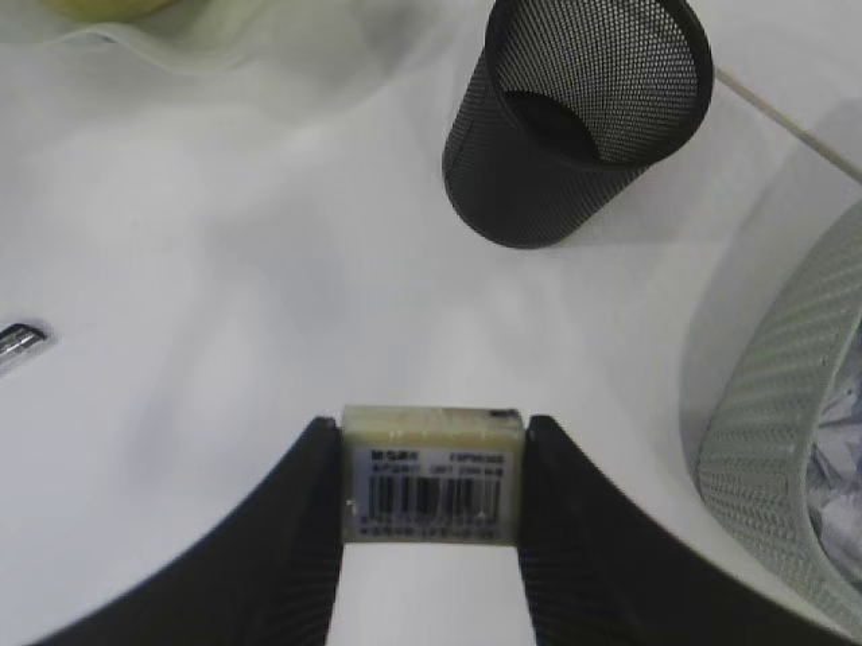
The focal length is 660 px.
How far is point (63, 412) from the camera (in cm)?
27.8
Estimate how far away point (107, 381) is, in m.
0.283
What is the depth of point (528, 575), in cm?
10.9
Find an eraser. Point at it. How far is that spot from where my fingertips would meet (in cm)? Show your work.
Where the fingertips would meet: pixel (426, 435), depth ≈ 12.1 cm
Eraser: pixel (431, 477), depth ≈ 11.2 cm
Forward = object depth − fingertip depth = 11.2 − 12.1 = -0.9 cm
Right of the fingertips ≈ 0.1 cm
Down from the fingertips ≈ 0.5 cm
Straight-line distance = √(forward² + right² + down²) = √((-0.9)² + 0.1² + 0.5²) = 1.0 cm
